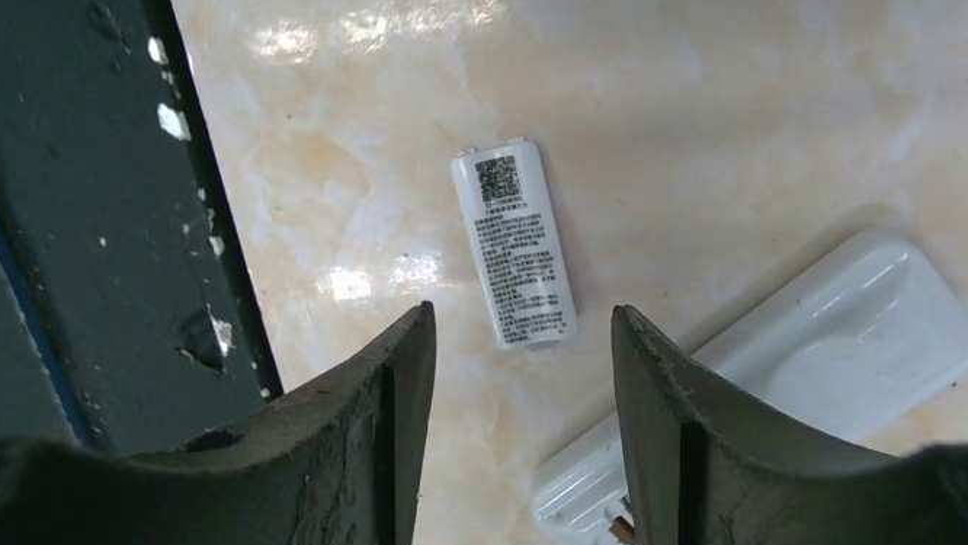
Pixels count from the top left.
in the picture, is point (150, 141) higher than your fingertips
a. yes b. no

a

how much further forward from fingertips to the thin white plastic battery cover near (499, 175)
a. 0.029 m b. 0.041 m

b

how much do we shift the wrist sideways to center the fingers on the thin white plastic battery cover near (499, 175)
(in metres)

Left by 0.007 m

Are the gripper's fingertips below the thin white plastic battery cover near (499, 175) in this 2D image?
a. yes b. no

a

